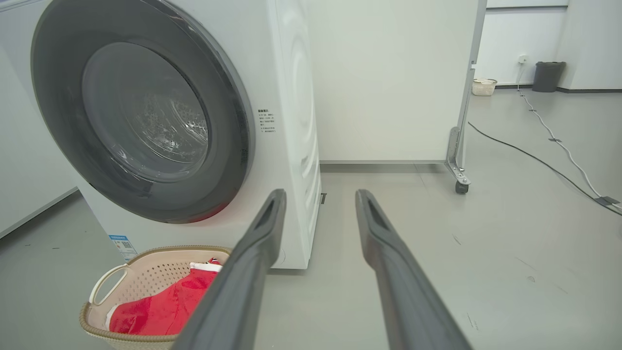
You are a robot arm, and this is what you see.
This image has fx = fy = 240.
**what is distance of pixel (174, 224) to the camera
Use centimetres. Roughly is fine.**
Roughly 62 centimetres from the viewpoint.

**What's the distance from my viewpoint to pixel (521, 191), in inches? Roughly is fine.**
It's 37 inches away.

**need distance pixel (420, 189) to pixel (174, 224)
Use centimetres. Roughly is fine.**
approx 91 centimetres

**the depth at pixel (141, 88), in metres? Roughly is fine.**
It's 0.48 metres away.

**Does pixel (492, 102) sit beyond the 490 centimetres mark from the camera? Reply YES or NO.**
NO

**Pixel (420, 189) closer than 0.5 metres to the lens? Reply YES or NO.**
NO

